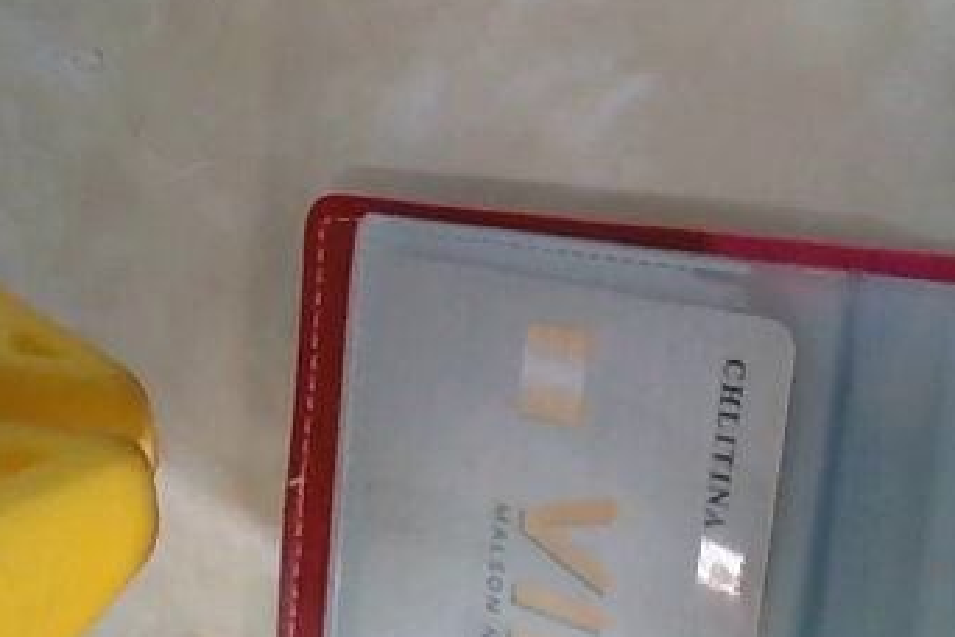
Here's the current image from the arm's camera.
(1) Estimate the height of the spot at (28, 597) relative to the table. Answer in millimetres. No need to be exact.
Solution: 55
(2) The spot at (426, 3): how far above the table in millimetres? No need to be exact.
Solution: 0
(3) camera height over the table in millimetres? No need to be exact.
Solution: 119
